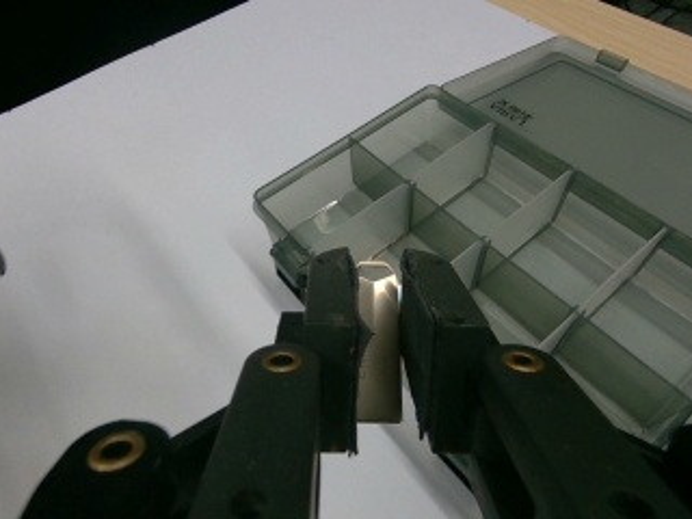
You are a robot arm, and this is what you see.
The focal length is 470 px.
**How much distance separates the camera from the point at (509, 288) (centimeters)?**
21.7

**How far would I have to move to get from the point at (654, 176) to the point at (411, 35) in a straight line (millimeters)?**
214

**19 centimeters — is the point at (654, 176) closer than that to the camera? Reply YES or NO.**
NO.

